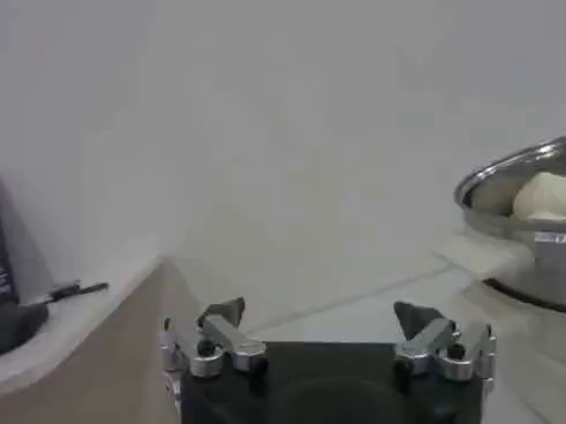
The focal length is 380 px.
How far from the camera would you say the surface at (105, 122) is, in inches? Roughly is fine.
approximately 27 inches
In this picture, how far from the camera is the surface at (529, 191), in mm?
approximately 413 millimeters
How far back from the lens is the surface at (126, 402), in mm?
approximately 810 millimeters
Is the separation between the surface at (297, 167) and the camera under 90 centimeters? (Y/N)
Y
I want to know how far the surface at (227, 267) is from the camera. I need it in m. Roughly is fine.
approximately 0.73 meters
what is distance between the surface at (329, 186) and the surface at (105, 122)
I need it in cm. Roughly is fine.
approximately 41 centimeters
